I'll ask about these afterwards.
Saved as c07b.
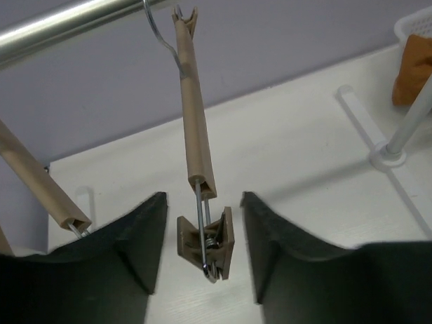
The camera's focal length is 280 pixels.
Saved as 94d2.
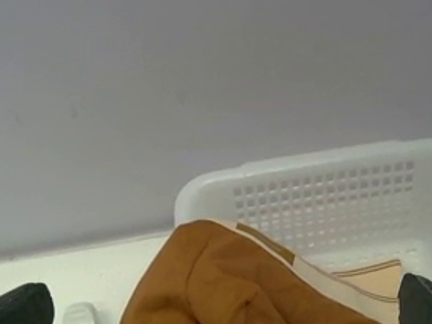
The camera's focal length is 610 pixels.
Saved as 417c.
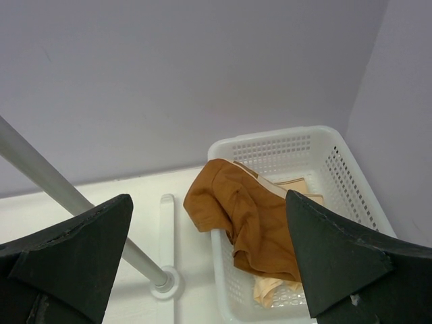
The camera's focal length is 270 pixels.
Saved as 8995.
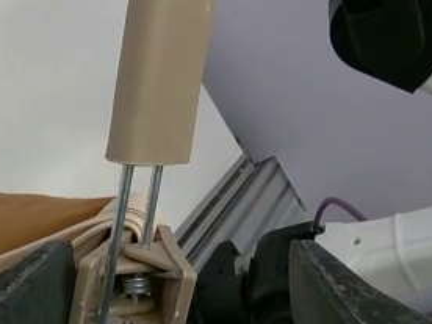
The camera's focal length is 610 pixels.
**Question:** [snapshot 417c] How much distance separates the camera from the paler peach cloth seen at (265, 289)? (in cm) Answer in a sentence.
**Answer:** The paler peach cloth seen at (265, 289) appears at a camera distance of 41.4 cm.

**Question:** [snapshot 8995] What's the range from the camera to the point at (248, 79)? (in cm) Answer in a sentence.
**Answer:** The estimated depth of the point at (248, 79) from the camera is 81.0 cm.

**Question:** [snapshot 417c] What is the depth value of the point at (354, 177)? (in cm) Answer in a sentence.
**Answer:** Looking through the camera, the point at (354, 177) is about 46.6 cm away.

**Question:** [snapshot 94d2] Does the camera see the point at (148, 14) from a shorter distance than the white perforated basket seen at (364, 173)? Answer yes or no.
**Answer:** Yes

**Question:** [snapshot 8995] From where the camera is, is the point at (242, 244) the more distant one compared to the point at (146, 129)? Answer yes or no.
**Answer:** Yes

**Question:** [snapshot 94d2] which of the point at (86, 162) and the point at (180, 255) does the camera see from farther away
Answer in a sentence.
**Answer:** Of the point at (86, 162) and the point at (180, 255), the more distant from the viewpoint is the point at (86, 162).

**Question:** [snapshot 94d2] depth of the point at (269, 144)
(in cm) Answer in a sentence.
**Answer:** The estimated depth of the point at (269, 144) from the camera is 55.3 cm.

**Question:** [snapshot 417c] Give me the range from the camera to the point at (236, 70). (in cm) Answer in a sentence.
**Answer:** The z-distance from the camera to the point at (236, 70) is 46.4 cm.

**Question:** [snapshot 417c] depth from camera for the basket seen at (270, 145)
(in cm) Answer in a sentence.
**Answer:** The image puts the basket seen at (270, 145) at a depth of 55.7 cm.

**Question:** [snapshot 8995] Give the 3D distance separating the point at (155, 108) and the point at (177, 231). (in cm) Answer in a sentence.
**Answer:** The actual distance between the point at (155, 108) and the point at (177, 231) is close to 48.9 cm.

